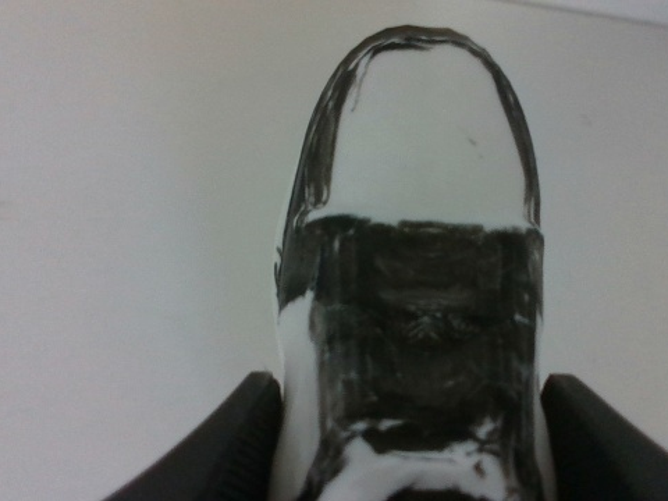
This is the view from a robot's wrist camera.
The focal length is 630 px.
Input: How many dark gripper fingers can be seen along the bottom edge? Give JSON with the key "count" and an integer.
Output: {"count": 2}
Input: Can you tell how far the spot seen at (409, 279) is from the camera? I need it in centimeters. Answer in JSON.
Output: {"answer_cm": 9.0}
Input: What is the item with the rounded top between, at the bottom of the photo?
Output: the two gripper fingers
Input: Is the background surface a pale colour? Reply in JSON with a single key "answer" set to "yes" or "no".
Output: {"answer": "yes"}
